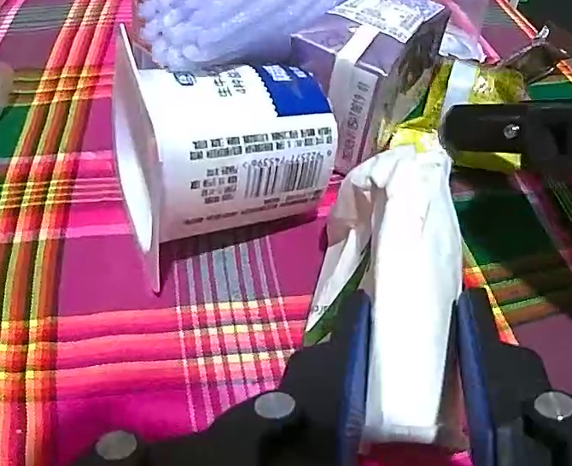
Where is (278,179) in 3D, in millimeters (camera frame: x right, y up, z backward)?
(-2, 15, -149)

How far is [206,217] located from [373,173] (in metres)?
0.05

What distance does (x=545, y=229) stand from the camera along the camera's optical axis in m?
0.19

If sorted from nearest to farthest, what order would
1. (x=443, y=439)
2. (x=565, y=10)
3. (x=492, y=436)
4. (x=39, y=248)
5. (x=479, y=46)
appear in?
(x=492, y=436) < (x=443, y=439) < (x=39, y=248) < (x=479, y=46) < (x=565, y=10)

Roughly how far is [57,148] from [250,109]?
0.10 m

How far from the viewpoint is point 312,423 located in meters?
0.08

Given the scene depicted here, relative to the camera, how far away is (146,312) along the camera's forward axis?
155 mm

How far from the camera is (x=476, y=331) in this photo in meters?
0.10

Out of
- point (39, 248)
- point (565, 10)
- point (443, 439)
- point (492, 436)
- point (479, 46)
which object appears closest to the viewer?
point (492, 436)

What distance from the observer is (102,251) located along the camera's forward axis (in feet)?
0.55

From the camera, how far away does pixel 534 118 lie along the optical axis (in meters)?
0.12

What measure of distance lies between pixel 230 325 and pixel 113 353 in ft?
0.12

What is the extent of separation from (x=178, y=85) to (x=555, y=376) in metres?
0.14

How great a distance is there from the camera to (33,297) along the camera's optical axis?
6.07 inches

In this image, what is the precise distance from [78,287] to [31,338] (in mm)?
23

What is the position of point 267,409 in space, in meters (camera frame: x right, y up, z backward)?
(-0.004, -0.028, -0.081)

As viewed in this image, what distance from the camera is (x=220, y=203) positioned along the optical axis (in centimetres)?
14.6

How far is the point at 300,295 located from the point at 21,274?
0.09 meters

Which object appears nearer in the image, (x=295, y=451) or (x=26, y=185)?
(x=295, y=451)

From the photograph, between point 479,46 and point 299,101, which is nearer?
point 299,101

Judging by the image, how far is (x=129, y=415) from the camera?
13.4cm

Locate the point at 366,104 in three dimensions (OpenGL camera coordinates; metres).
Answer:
(0.025, 0.041, -0.162)

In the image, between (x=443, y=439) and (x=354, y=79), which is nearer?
(x=443, y=439)
